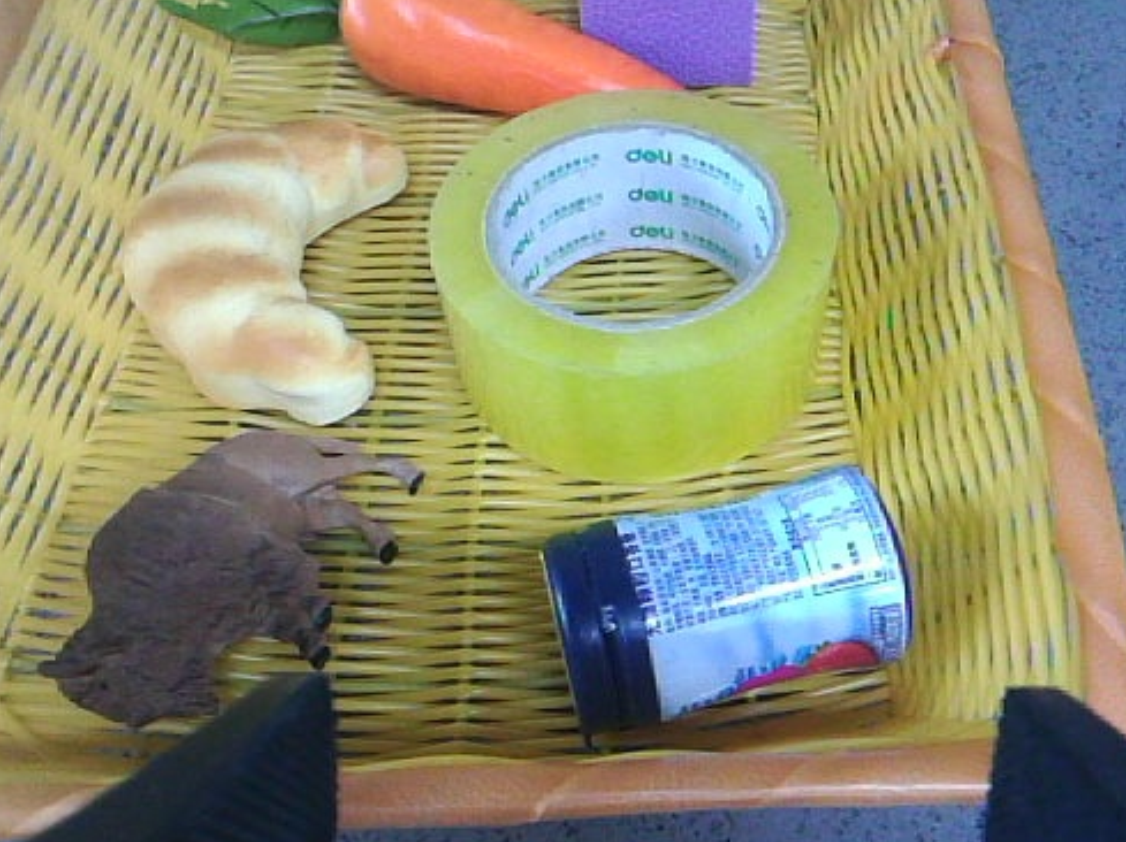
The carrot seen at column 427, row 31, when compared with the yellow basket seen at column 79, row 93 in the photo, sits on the right.
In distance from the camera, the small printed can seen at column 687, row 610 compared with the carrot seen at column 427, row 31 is closer.
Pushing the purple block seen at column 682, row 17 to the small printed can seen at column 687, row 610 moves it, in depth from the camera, closer
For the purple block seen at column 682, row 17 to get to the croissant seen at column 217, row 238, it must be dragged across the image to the left.
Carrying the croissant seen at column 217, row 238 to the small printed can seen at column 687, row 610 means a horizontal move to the right in the frame.
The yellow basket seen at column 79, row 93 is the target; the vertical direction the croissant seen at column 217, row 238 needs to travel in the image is up.
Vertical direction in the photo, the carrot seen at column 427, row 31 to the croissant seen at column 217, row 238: down.
